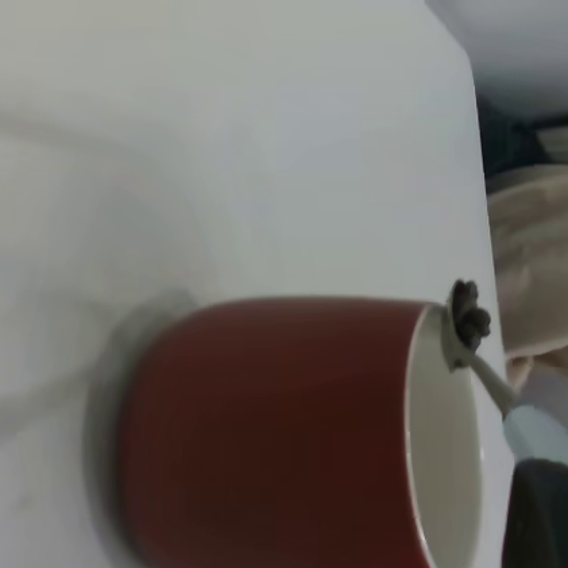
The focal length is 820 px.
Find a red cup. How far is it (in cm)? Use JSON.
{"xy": [300, 472], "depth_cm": 20.0}
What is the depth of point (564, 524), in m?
0.104
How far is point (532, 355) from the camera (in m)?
0.988
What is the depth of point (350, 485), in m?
0.195
